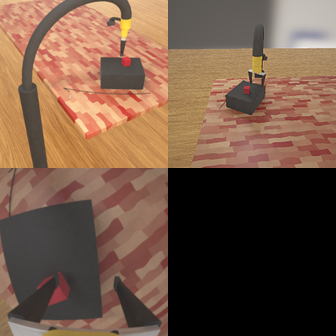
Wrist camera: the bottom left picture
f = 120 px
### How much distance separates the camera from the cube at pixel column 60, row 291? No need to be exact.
Seen from the camera, the cube at pixel column 60, row 291 lies at a depth of 162 millimeters.

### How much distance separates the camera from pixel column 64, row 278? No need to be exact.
Seen from the camera, pixel column 64, row 278 lies at a depth of 193 millimeters.

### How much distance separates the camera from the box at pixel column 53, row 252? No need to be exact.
Seen from the camera, the box at pixel column 53, row 252 lies at a depth of 186 millimeters.

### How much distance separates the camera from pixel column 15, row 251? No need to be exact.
Seen from the camera, pixel column 15, row 251 lies at a depth of 188 millimeters.

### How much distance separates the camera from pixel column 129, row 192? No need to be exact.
Seen from the camera, pixel column 129, row 192 lies at a depth of 244 millimeters.

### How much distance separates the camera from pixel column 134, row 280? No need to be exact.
Seen from the camera, pixel column 134, row 280 lies at a depth of 281 millimeters.

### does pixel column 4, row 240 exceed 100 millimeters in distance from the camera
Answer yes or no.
yes

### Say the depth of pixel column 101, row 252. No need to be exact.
Pixel column 101, row 252 lies at roughly 272 millimeters from the camera.

